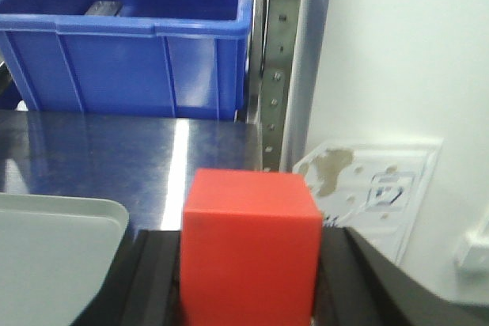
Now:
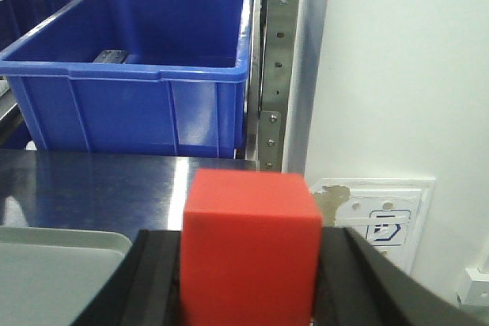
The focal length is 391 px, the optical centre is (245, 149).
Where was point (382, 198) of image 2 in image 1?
[386, 161]
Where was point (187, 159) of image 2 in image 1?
[186, 121]
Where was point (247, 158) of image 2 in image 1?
[248, 121]
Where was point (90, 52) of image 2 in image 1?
[80, 3]
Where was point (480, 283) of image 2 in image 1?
[480, 246]
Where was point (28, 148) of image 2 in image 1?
[18, 108]
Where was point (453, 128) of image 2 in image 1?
[465, 89]
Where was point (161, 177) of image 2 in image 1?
[158, 141]
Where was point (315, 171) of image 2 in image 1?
[318, 133]
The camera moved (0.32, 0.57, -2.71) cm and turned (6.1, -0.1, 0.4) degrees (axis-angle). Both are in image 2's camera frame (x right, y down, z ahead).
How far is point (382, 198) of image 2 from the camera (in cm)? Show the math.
In image 1: (386, 161)
Lens distortion: small
With the camera's turn undone = (386, 161) rotated by (-6.1, 0.1, -0.4) degrees = (388, 202)
Disparity in x = 388 - 382 = 6 px, too small to triangulate
Estimated depth ≈ 86.0 cm
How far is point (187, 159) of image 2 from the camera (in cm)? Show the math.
In image 1: (186, 121)
Lens distortion: small
With the camera's turn undone = (186, 121) rotated by (-6.1, 0.1, -0.4) degrees = (187, 163)
Disparity in y = 163 - 159 = 4 px, too small to triangulate
Estimated depth ≈ 57.5 cm
